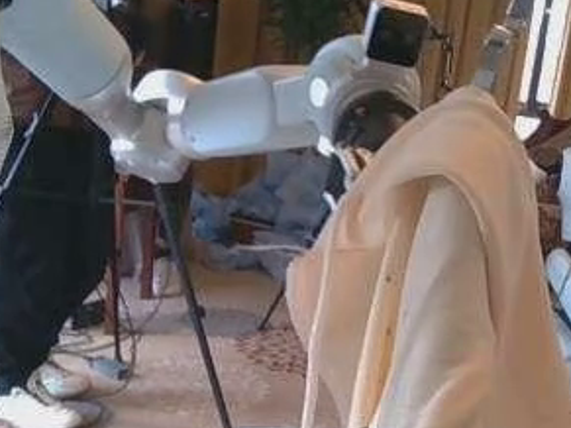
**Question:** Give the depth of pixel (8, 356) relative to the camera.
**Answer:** Relative to the camera, pixel (8, 356) sits at a depth of 208.3 cm.

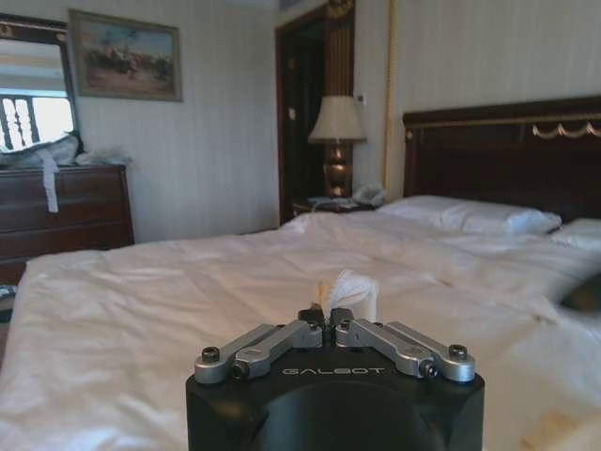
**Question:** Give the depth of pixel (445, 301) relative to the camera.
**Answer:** Relative to the camera, pixel (445, 301) sits at a depth of 94.6 cm.

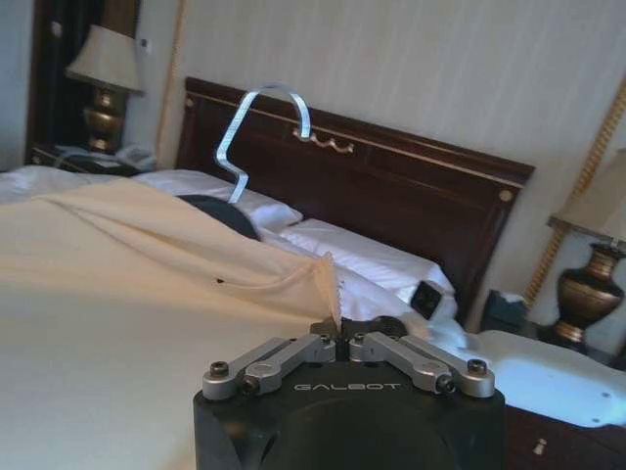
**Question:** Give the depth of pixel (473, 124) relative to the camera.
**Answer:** Relative to the camera, pixel (473, 124) sits at a depth of 172.5 cm.

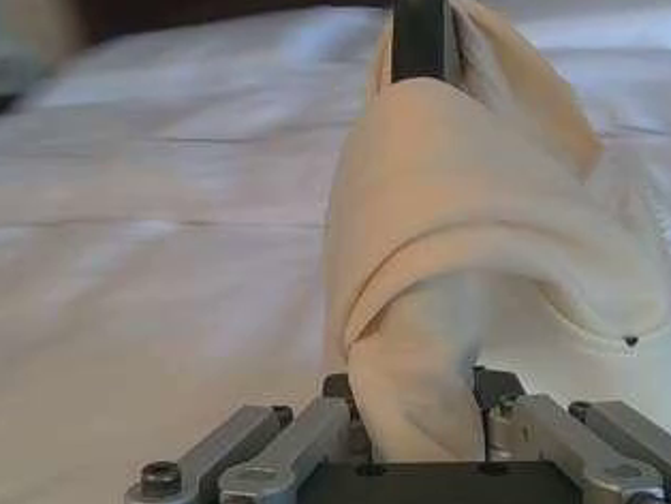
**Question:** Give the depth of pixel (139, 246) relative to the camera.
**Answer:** Relative to the camera, pixel (139, 246) sits at a depth of 111.7 cm.

